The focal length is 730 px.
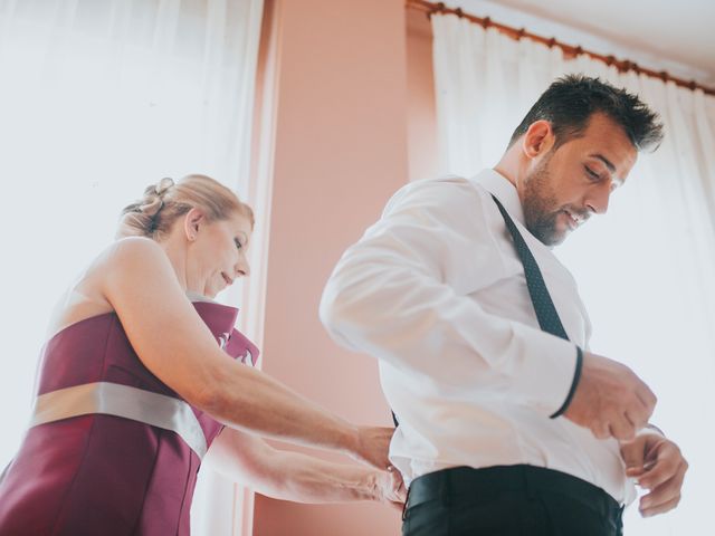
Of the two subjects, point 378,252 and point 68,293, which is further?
point 68,293

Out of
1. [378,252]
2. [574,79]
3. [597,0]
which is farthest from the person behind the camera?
[597,0]

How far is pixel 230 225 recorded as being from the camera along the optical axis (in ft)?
5.16

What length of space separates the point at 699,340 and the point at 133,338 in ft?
6.56

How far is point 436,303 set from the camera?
2.79ft

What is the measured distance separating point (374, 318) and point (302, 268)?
3.44 feet

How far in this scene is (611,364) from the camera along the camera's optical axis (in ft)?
2.87

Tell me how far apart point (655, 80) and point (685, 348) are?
112cm

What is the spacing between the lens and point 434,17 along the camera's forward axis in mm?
2646

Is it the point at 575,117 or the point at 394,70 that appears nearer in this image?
the point at 575,117

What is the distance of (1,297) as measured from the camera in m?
1.74

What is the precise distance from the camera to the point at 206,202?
1.55m

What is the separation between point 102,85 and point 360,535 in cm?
140

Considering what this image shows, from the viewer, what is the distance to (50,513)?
39.2 inches

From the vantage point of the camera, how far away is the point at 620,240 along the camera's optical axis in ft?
8.21

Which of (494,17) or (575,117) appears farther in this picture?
(494,17)

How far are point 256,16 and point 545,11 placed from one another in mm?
1225

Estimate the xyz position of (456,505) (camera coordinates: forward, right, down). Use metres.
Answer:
(0.91, 0.12, 0.30)

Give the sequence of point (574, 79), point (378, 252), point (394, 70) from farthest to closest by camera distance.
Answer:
1. point (394, 70)
2. point (574, 79)
3. point (378, 252)

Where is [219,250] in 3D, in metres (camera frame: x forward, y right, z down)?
(1.51, -0.28, -0.04)

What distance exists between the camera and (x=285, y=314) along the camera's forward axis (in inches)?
71.3

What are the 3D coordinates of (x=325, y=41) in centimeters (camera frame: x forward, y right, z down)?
(230, -10, -71)

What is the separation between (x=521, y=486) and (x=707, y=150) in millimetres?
2404
